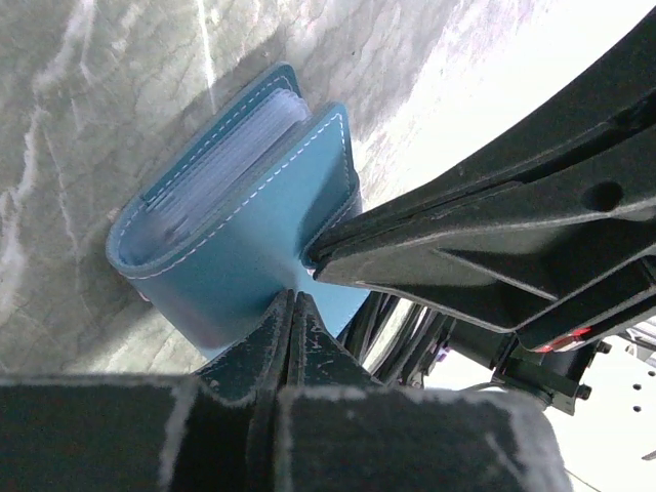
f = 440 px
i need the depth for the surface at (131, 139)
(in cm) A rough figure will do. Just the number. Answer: 10
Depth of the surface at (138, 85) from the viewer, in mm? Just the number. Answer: 99
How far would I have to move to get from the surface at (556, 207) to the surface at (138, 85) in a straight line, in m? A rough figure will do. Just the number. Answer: 0.11
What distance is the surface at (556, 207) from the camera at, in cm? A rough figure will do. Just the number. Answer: 12
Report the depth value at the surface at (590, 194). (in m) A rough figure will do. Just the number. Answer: 0.12
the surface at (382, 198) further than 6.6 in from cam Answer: Yep.
